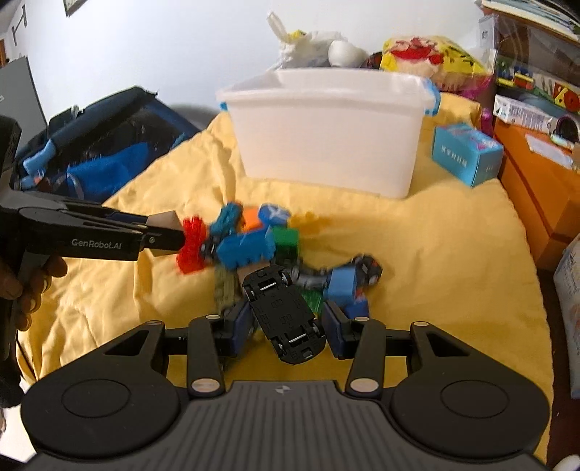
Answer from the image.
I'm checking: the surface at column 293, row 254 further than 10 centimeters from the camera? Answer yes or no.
Yes.

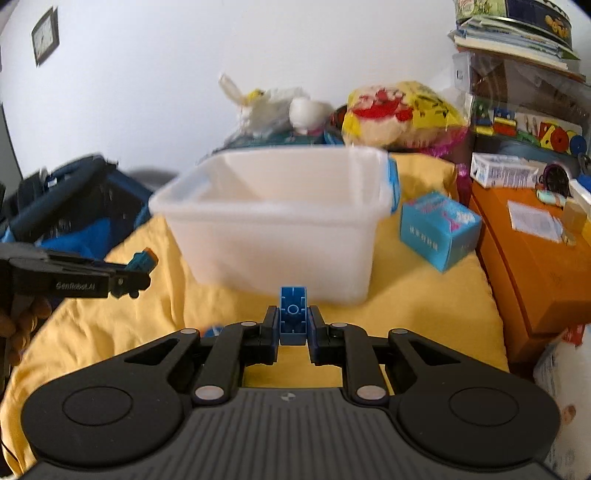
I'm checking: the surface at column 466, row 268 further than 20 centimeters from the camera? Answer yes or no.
Yes.

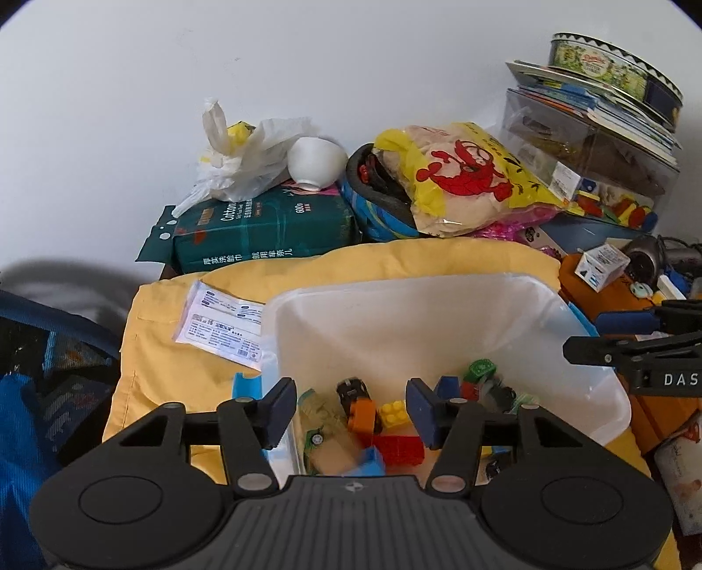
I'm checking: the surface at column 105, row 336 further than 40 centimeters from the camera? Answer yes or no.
Yes.

